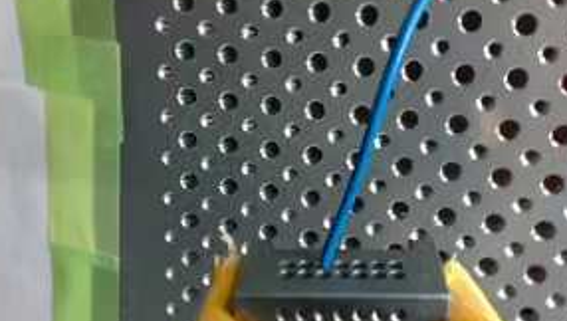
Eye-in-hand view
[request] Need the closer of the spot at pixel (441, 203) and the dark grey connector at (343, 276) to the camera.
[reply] dark grey connector at (343, 276)
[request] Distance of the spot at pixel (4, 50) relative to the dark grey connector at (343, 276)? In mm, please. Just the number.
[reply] 244
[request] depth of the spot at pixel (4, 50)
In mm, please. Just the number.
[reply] 300
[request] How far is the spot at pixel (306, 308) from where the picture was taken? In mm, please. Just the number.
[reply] 112
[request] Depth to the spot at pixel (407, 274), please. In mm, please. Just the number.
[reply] 115
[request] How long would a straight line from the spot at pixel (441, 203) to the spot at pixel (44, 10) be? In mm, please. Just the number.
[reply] 198
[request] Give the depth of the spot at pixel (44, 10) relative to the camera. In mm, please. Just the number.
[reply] 287
